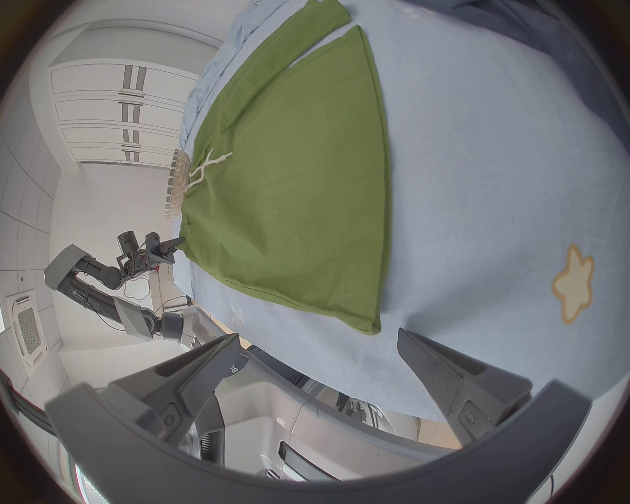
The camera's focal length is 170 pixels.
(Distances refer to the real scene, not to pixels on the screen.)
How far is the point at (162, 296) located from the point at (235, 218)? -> 338.9 centimeters
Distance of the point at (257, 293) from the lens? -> 17.7 centimeters
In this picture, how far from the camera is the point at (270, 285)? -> 16.3 centimeters
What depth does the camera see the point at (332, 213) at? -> 11.5 centimeters
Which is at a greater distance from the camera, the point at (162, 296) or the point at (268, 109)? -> the point at (162, 296)
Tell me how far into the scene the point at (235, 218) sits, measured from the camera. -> 19.0 centimeters
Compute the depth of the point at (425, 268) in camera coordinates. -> 8.1 centimeters
